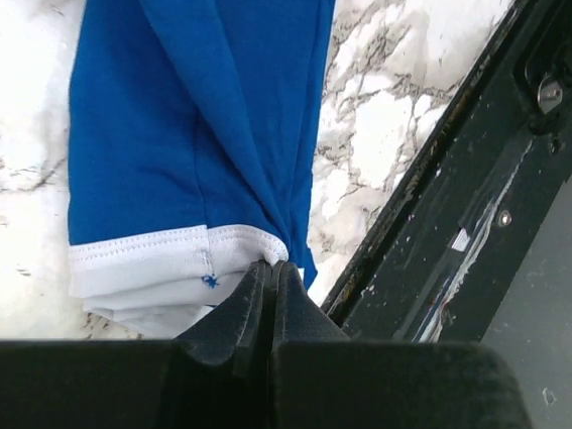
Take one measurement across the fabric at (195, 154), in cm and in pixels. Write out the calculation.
Real size ≈ 10.3 cm
Edges: (70, 151), (312, 157)
Size in pixels = sqrt((312 - 70)^2 + (157 - 151)^2) = 242 px
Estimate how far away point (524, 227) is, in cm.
30.6
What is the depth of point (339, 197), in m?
0.222
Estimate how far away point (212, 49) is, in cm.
15.1
